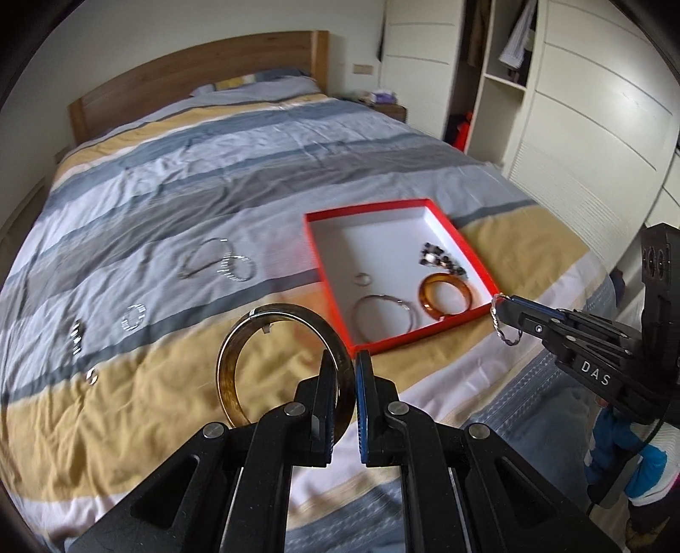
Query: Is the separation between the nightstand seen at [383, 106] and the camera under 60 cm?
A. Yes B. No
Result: B.
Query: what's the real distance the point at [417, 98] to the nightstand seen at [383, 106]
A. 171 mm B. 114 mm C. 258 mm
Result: C.
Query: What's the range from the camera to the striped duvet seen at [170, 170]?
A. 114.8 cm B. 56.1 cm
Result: B.
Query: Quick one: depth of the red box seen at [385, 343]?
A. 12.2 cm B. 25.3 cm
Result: B.
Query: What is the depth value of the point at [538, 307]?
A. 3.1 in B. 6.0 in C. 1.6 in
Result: B.
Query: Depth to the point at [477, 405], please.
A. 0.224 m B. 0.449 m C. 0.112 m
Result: A.
